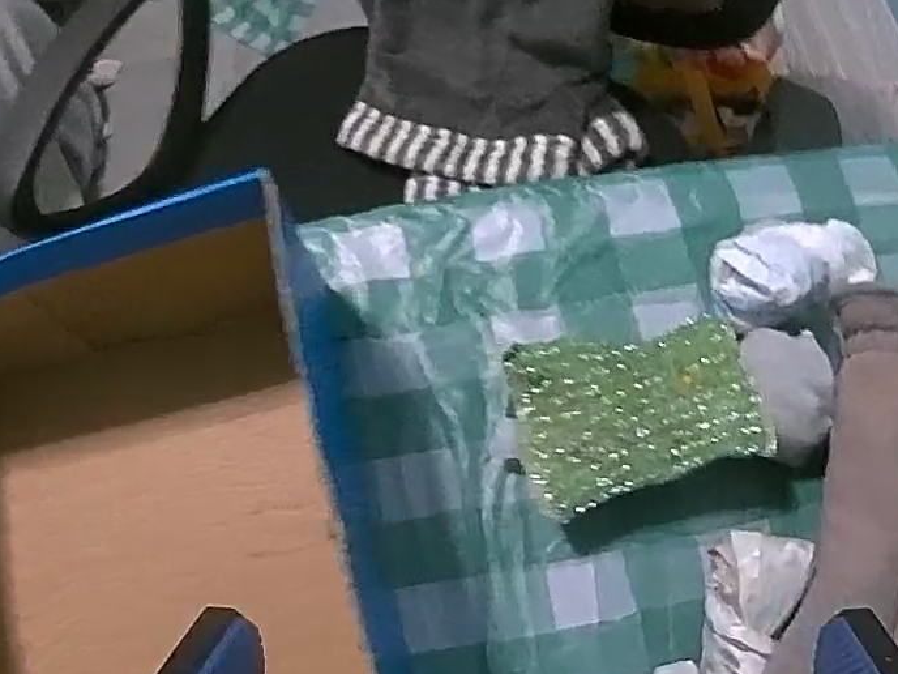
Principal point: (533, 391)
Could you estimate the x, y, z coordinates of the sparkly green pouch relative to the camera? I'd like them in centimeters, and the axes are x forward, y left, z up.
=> (34.2, -3.1, -0.7)
